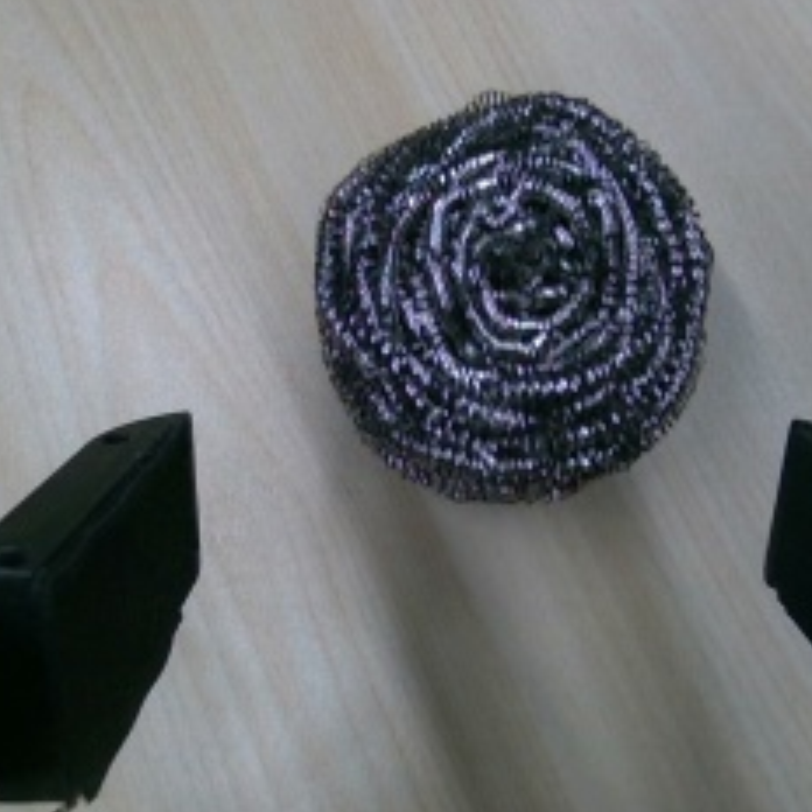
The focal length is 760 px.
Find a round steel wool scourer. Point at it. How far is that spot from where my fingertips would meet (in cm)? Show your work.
Where the fingertips would meet: pixel (468, 442), depth ≈ 11.2 cm
Round steel wool scourer: pixel (516, 257), depth ≈ 10.2 cm
Forward = object depth − fingertip depth = 10.2 − 11.2 = -1.0 cm
Right of the fingertips ≈ 0.6 cm
Down from the fingertips ≈ -2.5 cm
Straight-line distance = √(forward² + right² + down²) = √((-1.0)² + 0.6² + (-2.5)²) = 2.8 cm
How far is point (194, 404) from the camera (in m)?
0.145
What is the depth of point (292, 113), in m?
0.151
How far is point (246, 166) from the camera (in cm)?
15.1
